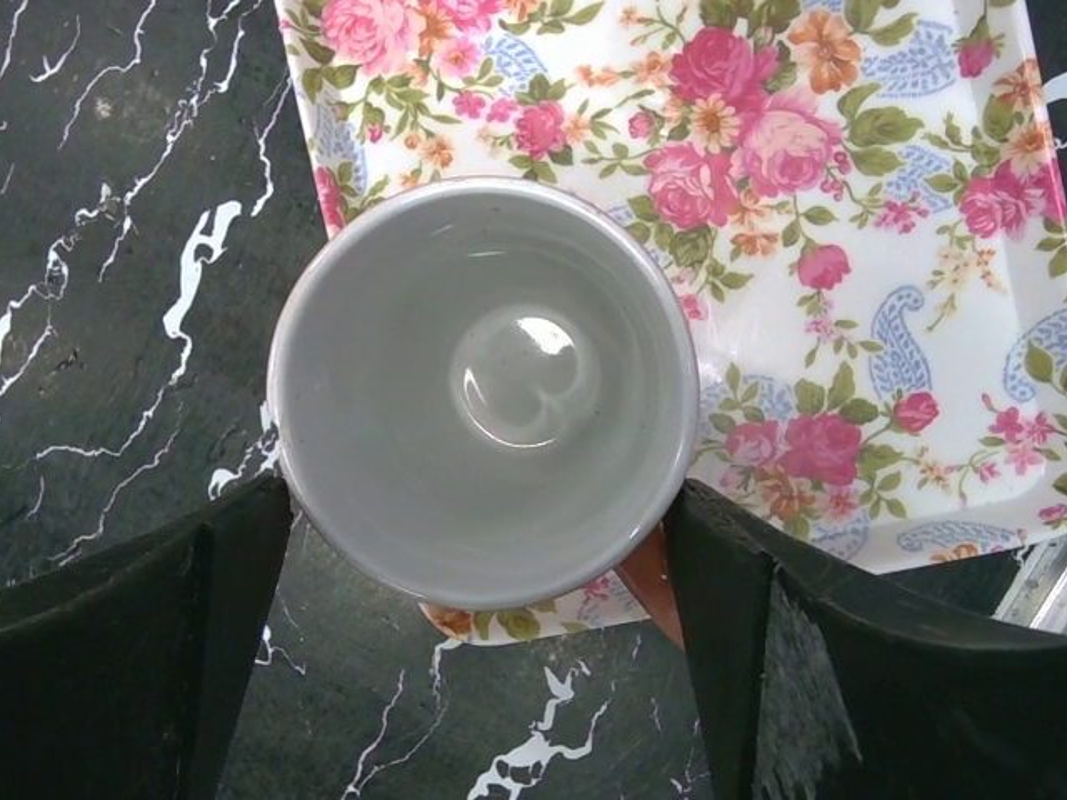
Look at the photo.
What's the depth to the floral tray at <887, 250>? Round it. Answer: 22 cm
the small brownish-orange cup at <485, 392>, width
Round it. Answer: 8 cm
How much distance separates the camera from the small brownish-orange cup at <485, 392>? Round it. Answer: 17 cm
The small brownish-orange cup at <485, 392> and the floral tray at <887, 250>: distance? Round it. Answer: 14 cm
